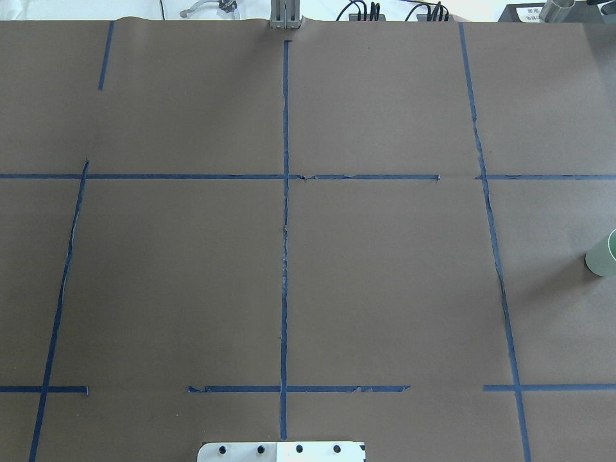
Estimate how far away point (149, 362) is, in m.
0.77
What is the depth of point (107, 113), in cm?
94.4
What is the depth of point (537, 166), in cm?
90.6
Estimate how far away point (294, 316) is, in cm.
79.9
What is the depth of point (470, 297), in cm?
81.8
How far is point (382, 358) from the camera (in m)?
0.78
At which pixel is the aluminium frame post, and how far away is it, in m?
(285, 13), 0.991 m
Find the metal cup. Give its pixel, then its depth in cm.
(550, 11), 107.6 cm
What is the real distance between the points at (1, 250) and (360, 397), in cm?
70.3
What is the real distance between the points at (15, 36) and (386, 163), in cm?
88.4
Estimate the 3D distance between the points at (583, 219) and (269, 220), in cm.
60.6
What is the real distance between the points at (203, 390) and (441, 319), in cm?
43.1
